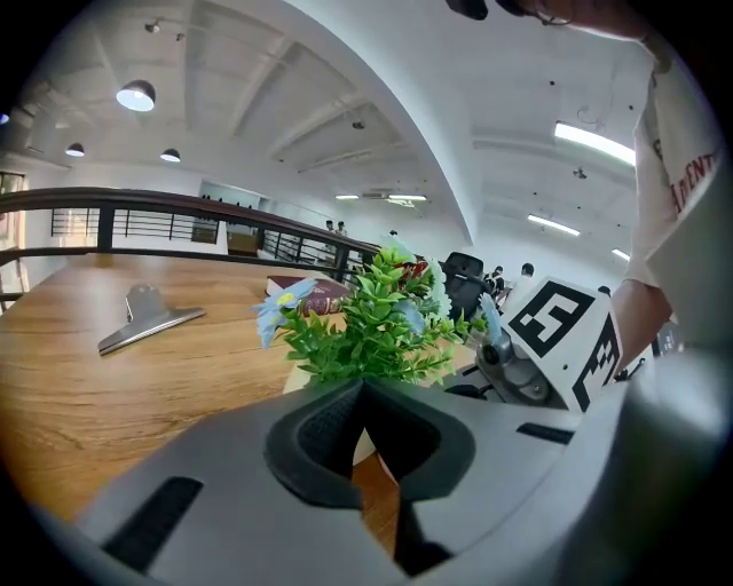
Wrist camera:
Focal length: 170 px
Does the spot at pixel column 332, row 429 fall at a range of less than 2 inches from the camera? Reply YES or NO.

NO

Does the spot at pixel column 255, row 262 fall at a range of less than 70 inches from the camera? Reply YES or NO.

YES

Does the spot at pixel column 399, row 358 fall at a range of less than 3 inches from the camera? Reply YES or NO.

NO

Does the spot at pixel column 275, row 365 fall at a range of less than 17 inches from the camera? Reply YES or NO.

YES

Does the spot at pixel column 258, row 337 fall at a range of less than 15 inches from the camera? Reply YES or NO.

YES

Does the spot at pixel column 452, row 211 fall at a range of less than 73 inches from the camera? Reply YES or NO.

NO

